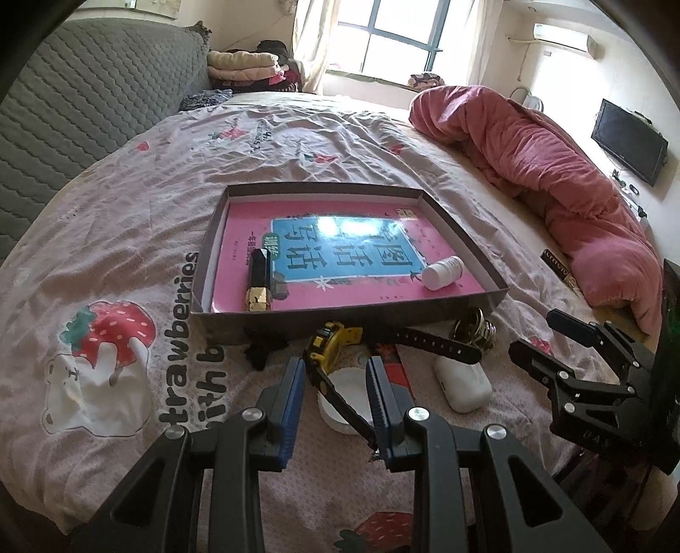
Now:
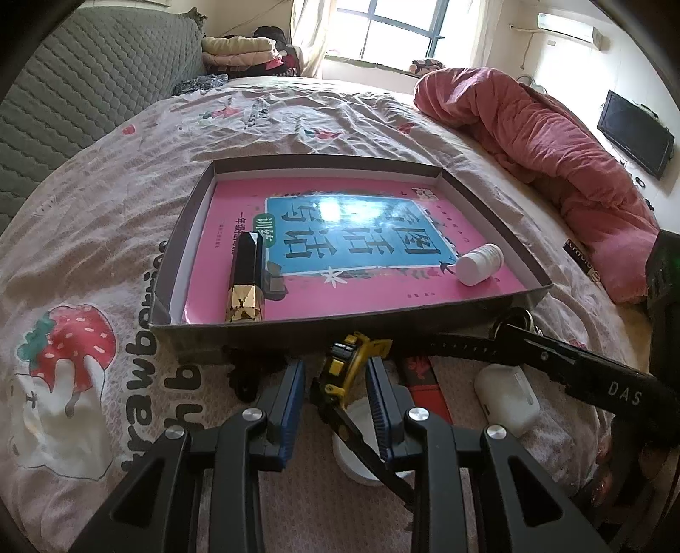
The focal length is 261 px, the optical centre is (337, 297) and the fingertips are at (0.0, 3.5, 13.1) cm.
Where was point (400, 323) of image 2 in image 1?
[369, 315]
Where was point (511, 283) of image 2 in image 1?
[471, 287]
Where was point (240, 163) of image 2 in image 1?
[249, 189]
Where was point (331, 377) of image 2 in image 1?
[315, 348]
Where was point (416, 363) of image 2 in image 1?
[384, 347]
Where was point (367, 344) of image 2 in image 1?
[342, 329]
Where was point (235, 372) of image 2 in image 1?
[250, 349]
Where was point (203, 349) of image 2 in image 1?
[227, 332]
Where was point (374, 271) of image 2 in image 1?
[355, 279]
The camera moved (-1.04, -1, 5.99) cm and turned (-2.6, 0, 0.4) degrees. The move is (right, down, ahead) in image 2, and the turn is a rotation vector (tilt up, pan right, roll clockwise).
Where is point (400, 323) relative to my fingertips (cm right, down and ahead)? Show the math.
Same point in image 1: (369, 315)
Lens distortion: small
Without the rotation = (369, 315) rotated by (2.6, 0, -0.4) degrees = (369, 303)
Shift in x = 369 - 400 = -31 px
Pixels from centre = 369 - 337 = 32 px
Depth = (focal length × move right - pixels from centre × move ahead) / shift = (261 × (-1.04) - 32 × 5.99) / (-31) = (-271.44 - 191.68) / (-31) = -463.12 / (-31) = 14.9 cm
Right of the camera = (x - centre x) × depth / focal length = (400 - 337) × 14.9 / 261 = 3.6 cm
Down from the camera = (y - centre y) × depth / focal length = (323 - 297) × 14.9 / 261 = 1.5 cm
From the fingertips = (right, down, depth) - fingertips = (3.6, 1.5, 14.9) - (0.0, 3.5, 13.1) = (3.6, -2.0, 1.8) cm
Is that point where the fingertips would close? no
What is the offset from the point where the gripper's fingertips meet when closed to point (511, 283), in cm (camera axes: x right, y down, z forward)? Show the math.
Same point in image 1: (471, 287)
Lens distortion: too large to triangulate
Depth ≈ 21.2 cm
Right of the camera ≈ 16.8 cm
Down from the camera ≈ -1.4 cm
From the fingertips = (right, down, depth) - fingertips = (16.8, -1.4, 21.2) - (0.0, 3.5, 13.1) = (16.8, -4.9, 8.1) cm
Is that point where the fingertips would close? no
